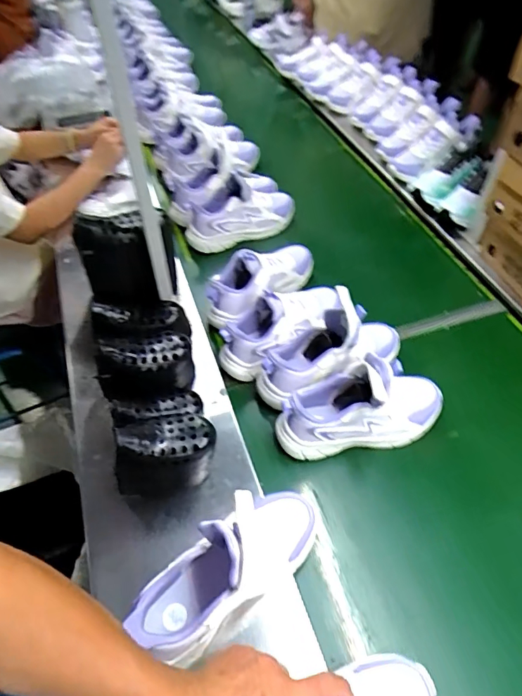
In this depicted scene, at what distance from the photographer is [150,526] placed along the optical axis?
2.008ft

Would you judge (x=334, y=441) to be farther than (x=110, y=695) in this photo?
Yes

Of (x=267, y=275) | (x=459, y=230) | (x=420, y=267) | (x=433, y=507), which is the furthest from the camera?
(x=420, y=267)

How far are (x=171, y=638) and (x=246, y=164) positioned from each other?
1.094 m

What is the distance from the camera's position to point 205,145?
3.585 ft

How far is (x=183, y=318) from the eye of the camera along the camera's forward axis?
2.521 ft

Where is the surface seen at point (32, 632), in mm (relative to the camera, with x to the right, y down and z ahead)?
(-151, 187, 300)

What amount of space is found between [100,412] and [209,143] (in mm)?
700

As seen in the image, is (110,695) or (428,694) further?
(428,694)

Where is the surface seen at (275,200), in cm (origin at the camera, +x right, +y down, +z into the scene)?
(3.3, -33.8, 104.5)

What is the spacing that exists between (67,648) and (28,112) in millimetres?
1471

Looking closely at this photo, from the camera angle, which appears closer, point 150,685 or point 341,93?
point 150,685

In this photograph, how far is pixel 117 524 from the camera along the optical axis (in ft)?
2.012

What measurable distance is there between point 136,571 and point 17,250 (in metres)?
0.780

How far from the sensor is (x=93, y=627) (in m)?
0.331

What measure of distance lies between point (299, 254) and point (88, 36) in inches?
54.61

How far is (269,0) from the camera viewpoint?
1.841 metres

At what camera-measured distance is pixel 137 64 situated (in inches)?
57.51

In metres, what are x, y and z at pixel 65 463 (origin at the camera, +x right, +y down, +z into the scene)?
(-0.506, 0.299, 1.178)

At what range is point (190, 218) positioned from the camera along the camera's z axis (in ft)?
3.303

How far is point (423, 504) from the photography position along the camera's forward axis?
0.669 metres

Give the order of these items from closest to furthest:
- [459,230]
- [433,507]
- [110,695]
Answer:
1. [110,695]
2. [433,507]
3. [459,230]

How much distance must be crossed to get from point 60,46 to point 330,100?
83.8 cm
